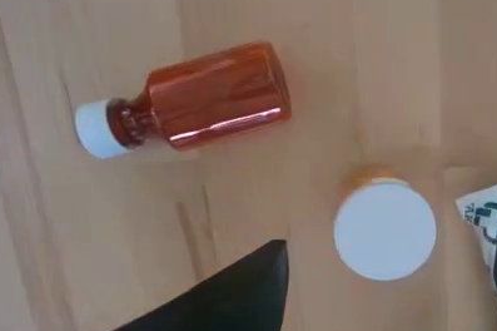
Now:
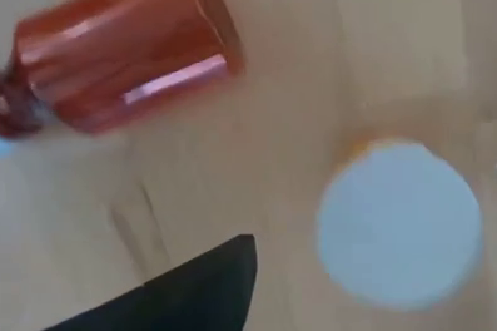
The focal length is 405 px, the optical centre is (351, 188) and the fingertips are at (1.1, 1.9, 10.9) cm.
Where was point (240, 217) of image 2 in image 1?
[271, 219]
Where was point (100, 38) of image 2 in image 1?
[202, 88]
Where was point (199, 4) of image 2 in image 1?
[271, 73]
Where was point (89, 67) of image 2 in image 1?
[190, 105]
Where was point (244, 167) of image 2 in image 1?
[279, 182]
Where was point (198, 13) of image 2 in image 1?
[269, 79]
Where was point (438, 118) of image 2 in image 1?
[417, 162]
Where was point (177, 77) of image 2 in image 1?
[247, 118]
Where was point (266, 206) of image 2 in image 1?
[290, 212]
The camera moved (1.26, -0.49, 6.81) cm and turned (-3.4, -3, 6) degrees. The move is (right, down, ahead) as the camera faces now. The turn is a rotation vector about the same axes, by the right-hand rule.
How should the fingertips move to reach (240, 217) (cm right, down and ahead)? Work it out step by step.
In image 1: (271, 219)
Lens distortion: small
Without the rotation = (271, 219) rotated by (3.4, 3, -6) degrees = (295, 202)
Disparity in x = 295 - 240 = 55 px
Pixels from centre = 295 - 351 = -56 px
Depth = (focal length × move right - pixels from centre × move ahead) / disparity = (405 × 1.26 - (-56) × 6.81) / 55 = (510.3 - (-381.36)) / 55 = 891.66 / 55 = 16.2 cm
Right of the camera = (x - centre x) × depth / focal length = (240 - 351) × 16.2 / 405 = -4.4 cm
Down from the camera = (y - centre y) × depth / focal length = (217 - 188) × 16.2 / 405 = 1.2 cm
From the fingertips = (right, down, depth) - fingertips = (-4.4, 1.2, 16.2) - (1.1, 1.9, 10.9) = (-5.5, -0.7, 5.3) cm
Between the fingers? no
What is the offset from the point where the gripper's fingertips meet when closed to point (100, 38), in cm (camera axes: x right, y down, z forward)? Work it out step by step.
In image 1: (202, 88)
Lens distortion: small
Without the rotation = (202, 88) rotated by (3.4, 3, -6) degrees = (213, 79)
Disparity in x = 213 - 100 = 113 px
Pixels from centre = 213 - 351 = -138 px
Depth = (focal length × move right - pixels from centre × move ahead) / disparity = (405 × 1.26 - (-138) × 6.81) / 113 = (510.3 - (-939.78)) / 113 = 1450.08 / 113 = 12.8 cm
Right of the camera = (x - centre x) × depth / focal length = (100 - 351) × 12.8 / 405 = -7.9 cm
Down from the camera = (y - centre y) × depth / focal length = (38 - 188) × 12.8 / 405 = -4.7 cm
From the fingertips = (right, down, depth) - fingertips = (-7.9, -4.7, 12.8) - (1.1, 1.9, 10.9) = (-9.0, -6.6, 1.9) cm
Between the fingers? no
